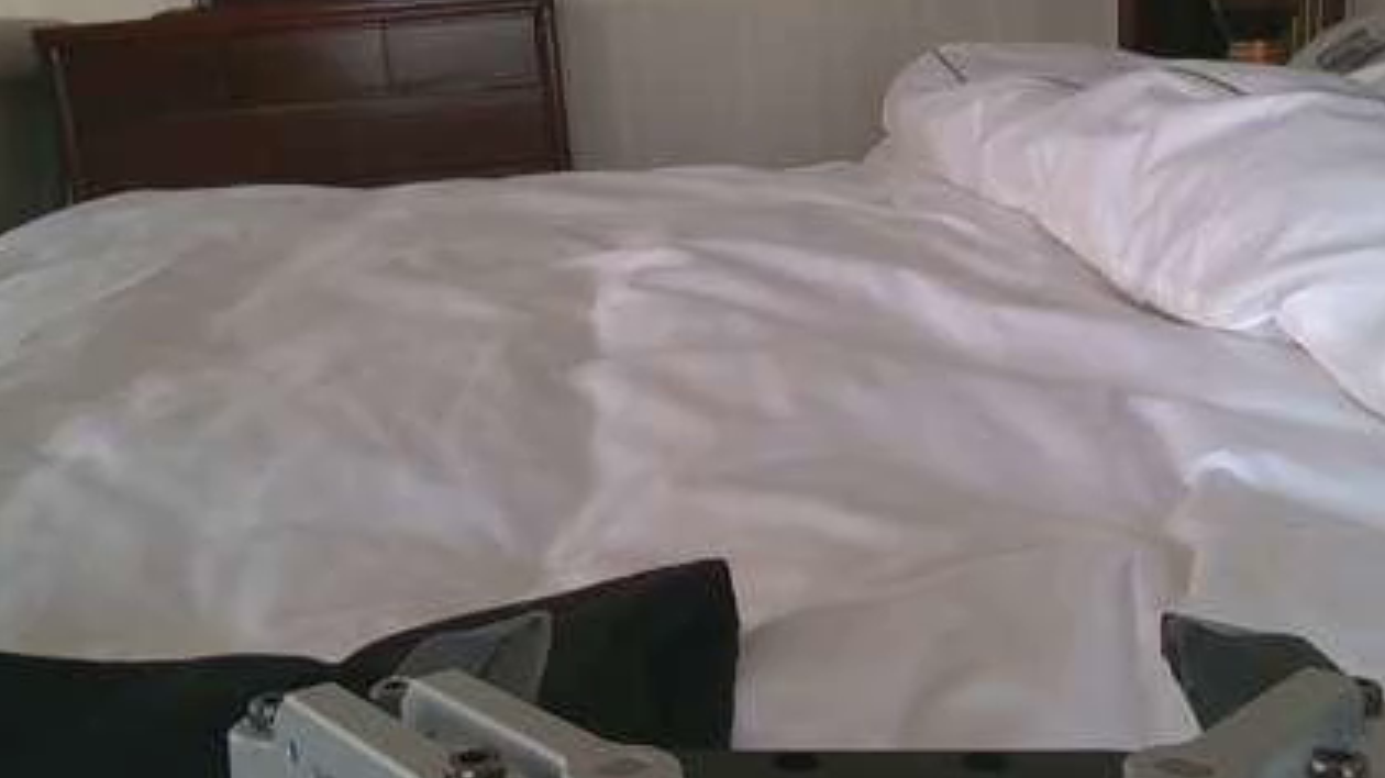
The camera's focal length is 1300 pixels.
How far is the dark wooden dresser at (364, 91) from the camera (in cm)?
296.6
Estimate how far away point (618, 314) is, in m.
0.856
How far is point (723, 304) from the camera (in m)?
0.827
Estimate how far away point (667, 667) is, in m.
0.379
